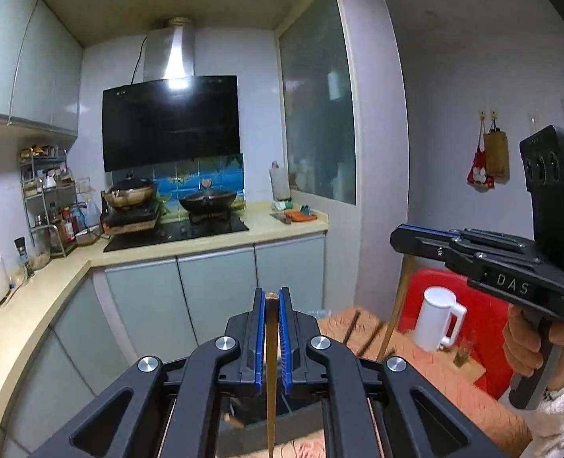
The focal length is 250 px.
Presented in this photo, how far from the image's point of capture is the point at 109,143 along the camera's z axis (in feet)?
3.604

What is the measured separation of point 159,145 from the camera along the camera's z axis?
1.233 meters

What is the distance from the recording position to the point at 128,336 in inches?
39.14

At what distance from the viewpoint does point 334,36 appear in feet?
2.826

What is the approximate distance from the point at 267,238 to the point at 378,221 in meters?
0.512

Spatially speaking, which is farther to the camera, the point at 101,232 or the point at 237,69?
the point at 237,69

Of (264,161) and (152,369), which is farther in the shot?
(264,161)

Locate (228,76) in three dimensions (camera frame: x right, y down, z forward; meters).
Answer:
(-0.313, -0.937, 1.264)

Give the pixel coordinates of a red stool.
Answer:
[479, 290]

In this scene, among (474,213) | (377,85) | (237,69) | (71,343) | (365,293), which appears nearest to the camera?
(71,343)

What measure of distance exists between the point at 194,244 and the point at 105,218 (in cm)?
51.5

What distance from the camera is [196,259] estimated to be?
104.2cm

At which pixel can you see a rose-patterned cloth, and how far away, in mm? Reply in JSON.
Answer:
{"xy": [448, 386], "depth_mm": 355}

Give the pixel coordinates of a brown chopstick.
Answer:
(271, 378)

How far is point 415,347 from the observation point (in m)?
0.498

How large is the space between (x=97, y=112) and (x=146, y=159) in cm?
52.9

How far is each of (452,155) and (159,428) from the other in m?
2.337

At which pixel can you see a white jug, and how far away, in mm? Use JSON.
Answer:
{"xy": [438, 320], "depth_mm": 698}

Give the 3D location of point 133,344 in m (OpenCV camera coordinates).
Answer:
(-0.777, 0.612, 1.015)

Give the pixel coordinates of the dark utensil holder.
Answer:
(265, 429)

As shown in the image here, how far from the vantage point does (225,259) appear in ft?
3.589

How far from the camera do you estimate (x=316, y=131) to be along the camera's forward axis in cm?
121.6
